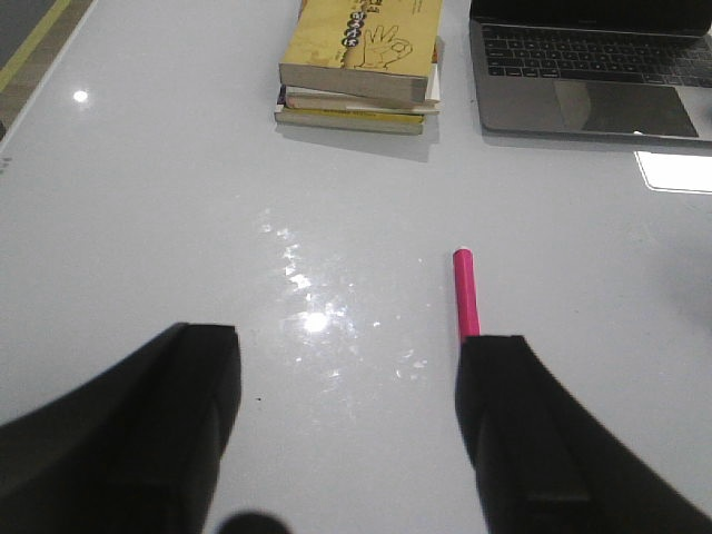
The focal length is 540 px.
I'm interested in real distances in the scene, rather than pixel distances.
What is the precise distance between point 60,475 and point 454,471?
33.3 centimetres

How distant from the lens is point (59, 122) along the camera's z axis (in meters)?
0.556

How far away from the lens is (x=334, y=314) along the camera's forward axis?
1.411 feet

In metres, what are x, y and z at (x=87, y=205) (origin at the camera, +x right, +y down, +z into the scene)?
(-0.241, -0.033, 0.491)

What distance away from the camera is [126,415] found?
83mm

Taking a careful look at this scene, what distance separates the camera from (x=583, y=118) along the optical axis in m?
0.576

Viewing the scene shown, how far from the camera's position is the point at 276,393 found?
38.9cm

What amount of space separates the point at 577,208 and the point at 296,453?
332 millimetres

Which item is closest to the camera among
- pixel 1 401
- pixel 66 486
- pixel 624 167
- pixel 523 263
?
pixel 66 486

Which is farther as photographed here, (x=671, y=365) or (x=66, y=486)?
(x=671, y=365)

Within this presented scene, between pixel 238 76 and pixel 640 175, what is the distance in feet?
1.426

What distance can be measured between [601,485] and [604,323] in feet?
1.299

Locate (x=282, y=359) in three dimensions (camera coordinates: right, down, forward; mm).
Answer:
(-56, 87, 405)

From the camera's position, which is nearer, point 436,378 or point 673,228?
point 436,378

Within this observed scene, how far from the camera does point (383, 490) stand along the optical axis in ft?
1.157

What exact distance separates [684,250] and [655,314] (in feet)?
0.265

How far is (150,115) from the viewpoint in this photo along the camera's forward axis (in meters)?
0.570

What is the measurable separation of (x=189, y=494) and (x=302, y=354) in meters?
0.332

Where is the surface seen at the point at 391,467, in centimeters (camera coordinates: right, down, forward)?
(2.2, 14.8, 36.1)

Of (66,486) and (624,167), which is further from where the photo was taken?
(624,167)

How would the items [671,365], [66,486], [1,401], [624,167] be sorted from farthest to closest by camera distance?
[624,167] > [671,365] > [1,401] > [66,486]

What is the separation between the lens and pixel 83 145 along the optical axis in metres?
0.538

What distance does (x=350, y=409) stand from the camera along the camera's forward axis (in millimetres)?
384
